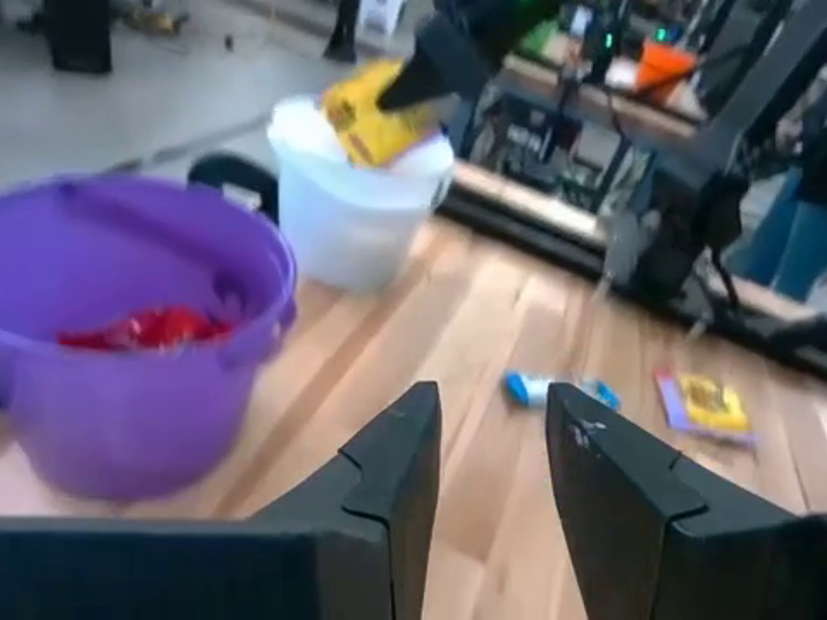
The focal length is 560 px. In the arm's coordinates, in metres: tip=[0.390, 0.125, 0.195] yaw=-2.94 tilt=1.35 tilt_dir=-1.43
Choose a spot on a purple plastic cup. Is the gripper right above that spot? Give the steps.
Purple plastic cup: pixel (74, 250)
Where the gripper would land: below the image
Offset right in the image ~ -0.190 m
Offset up in the image ~ 0.186 m
Image right, in the arm's axes = (cos(yaw), sin(yaw)) = (cos(-2.94), sin(-2.94)) = (-0.980, -0.200)
Image up, in the arm's axes = (-sin(yaw), cos(yaw)) = (0.200, -0.980)
Move = offset right * image right + offset up * image up = -0.190 * (-0.980, -0.200) + 0.186 * (0.200, -0.980) = (0.223, -0.144) m
Target = tip + move = (0.390, 0.125) + (0.223, -0.144) = (0.613, -0.019) m
Length of the move = sqrt(0.223**2 + (-0.144)**2) = 0.265 m
Lined up (within 0.02 m)? 0.265 >= 0.02, so no
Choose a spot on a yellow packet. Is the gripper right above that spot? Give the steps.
Yellow packet: pixel (378, 135)
Where the gripper would land: below the image
Offset right in the image ~ -0.053 m
Offset up in the image ~ 0.363 m
Image right, in the arm's axes = (cos(yaw), sin(yaw)) = (cos(-2.94), sin(-2.94)) = (-0.980, -0.200)
Image up, in the arm's axes = (-sin(yaw), cos(yaw)) = (0.200, -0.980)
Move = offset right * image right + offset up * image up = -0.053 * (-0.980, -0.200) + 0.363 * (0.200, -0.980) = (0.125, -0.345) m
Target = tip + move = (0.390, 0.125) + (0.125, -0.345) = (0.515, -0.220) m
Length of the move = sqrt(0.125**2 + (-0.345)**2) = 0.367 m
Lined up (within 0.02 m)? 0.367 >= 0.02, so no
